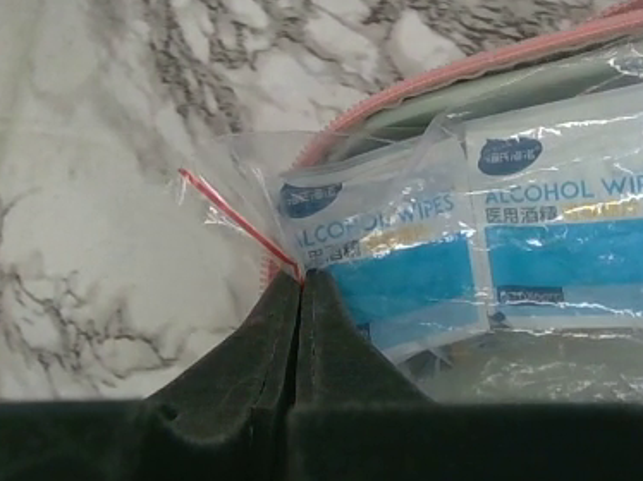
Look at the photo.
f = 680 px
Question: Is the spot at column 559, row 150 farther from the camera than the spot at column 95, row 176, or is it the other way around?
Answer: The spot at column 95, row 176, I'd say.

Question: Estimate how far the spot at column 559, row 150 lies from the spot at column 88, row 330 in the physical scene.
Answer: Around 19.0 cm, point to point.

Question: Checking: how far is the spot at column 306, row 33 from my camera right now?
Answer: 25.3 cm from the camera.

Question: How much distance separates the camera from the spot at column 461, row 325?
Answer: Maybe 13.6 cm.

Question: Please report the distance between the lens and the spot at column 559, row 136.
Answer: About 12.8 cm.

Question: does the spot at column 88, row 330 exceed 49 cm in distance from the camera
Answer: No.

